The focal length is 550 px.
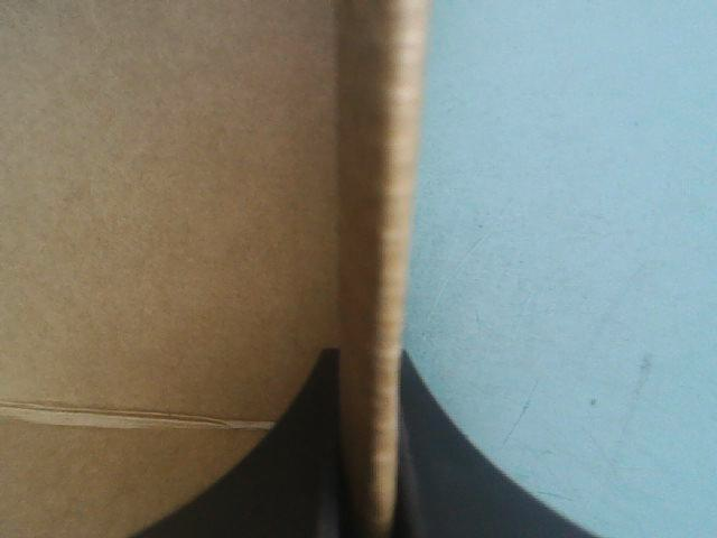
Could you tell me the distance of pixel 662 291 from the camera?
0.322m

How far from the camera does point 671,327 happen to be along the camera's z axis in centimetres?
31.8

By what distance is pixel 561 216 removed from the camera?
336 mm

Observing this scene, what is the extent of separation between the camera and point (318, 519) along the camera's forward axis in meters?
0.063

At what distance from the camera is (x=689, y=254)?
1.070 ft

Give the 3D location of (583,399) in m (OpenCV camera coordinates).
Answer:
(0.126, 0.088, 0.312)

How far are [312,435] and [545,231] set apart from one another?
11.05 inches

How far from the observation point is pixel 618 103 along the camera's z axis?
35.1 cm

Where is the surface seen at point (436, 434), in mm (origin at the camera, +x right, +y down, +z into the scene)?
(12, 29, 85)

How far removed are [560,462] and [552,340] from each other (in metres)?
0.066

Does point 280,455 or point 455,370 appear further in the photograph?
point 455,370

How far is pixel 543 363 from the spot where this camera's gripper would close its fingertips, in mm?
225

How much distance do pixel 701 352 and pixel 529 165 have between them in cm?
14.3

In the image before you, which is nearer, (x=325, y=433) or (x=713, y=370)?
(x=325, y=433)

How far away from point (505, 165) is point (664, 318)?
127mm

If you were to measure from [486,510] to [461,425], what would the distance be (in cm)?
26.1

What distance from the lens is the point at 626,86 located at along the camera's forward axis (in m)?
0.353

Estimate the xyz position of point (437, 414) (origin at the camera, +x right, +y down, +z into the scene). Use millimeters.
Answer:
(13, 28, 90)

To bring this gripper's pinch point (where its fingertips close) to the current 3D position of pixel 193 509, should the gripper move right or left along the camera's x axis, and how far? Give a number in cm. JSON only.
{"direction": "left", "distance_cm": 2.0}

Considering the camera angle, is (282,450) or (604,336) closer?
(282,450)

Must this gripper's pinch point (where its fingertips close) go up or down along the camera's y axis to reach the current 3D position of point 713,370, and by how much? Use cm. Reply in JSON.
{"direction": "down", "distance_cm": 3.9}

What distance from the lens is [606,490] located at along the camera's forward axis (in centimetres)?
30.1

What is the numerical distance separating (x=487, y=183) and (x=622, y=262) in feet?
0.297

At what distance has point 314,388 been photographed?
99 millimetres

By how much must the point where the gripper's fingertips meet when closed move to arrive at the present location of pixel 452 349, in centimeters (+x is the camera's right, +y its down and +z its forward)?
(5.4, 3.0, 20.0)
